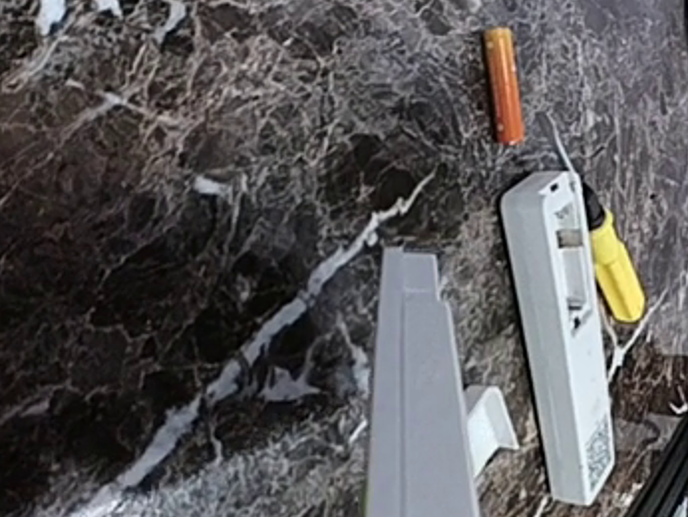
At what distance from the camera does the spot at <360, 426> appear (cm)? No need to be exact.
I'd estimate 20 cm.
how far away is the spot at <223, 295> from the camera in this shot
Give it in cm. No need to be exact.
The camera is 16 cm from the spot at <223, 295>.
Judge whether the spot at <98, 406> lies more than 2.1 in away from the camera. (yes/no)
yes
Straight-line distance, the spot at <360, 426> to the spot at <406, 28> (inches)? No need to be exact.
They're about 5 in apart.
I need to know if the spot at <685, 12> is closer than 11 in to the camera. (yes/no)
no
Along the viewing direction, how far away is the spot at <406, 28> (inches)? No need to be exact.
About 8 in.
